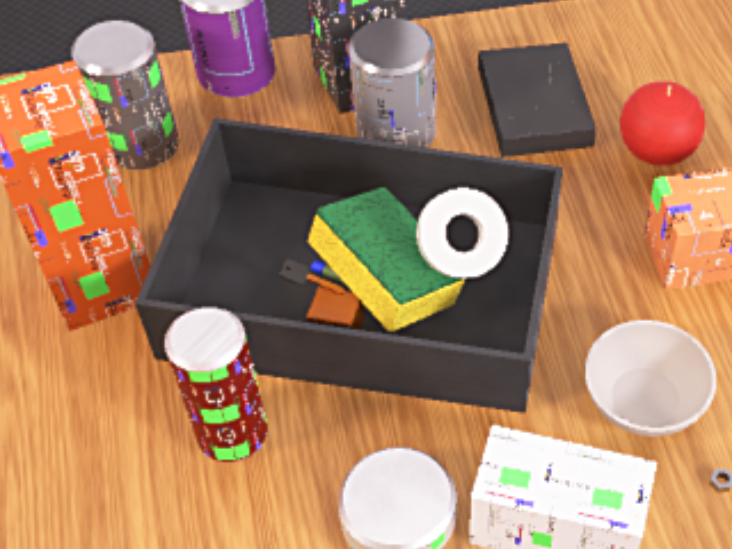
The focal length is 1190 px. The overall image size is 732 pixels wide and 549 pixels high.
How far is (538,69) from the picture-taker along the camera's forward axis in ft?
3.758

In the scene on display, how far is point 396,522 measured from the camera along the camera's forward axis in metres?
0.852

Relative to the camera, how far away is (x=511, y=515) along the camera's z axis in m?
0.821

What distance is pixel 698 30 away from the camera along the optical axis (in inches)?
47.56

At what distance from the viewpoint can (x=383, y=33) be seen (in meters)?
1.059

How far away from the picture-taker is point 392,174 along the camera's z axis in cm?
104.9
